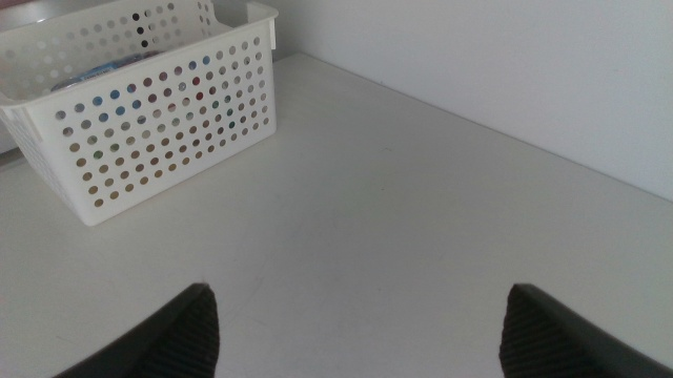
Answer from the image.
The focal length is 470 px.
From the end effector fingertips to the dustbin at (158, 116) it is 38.5 cm.
